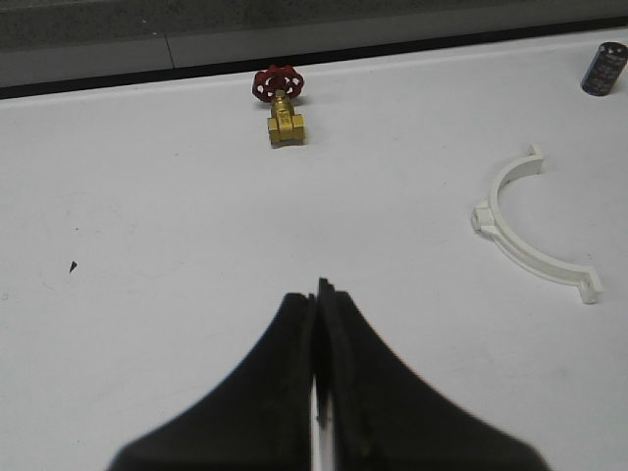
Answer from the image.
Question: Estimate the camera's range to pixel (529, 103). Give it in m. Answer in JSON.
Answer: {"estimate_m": 0.497}

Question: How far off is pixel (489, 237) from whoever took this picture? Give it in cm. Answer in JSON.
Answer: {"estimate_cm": 39.6}

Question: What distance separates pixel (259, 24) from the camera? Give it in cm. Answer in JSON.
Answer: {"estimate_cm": 50.4}

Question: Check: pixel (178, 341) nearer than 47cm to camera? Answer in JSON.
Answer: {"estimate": true}

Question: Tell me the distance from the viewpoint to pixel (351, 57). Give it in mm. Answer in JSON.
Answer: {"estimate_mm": 557}

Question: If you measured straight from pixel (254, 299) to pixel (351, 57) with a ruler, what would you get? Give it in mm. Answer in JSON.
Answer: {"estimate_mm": 324}

